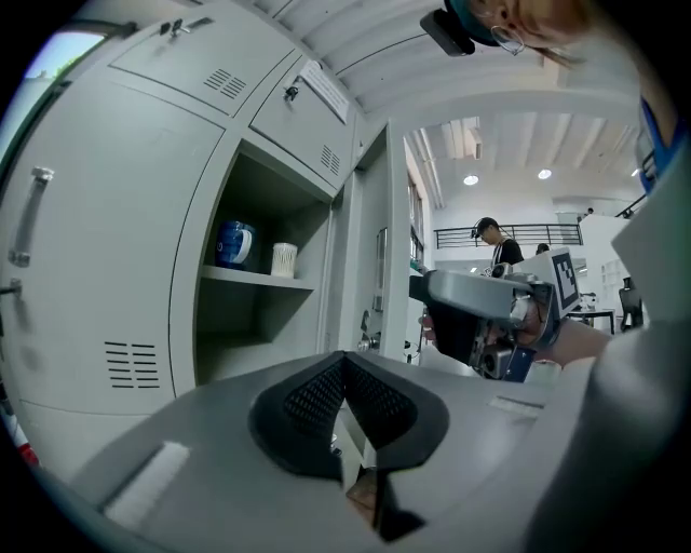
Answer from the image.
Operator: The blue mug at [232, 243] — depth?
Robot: 0.265 m
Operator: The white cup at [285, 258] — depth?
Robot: 0.359 m
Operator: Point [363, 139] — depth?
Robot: 0.518 m
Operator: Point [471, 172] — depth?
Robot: 3.888 m
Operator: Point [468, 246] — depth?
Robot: 4.646 m
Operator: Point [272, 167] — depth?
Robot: 0.269 m
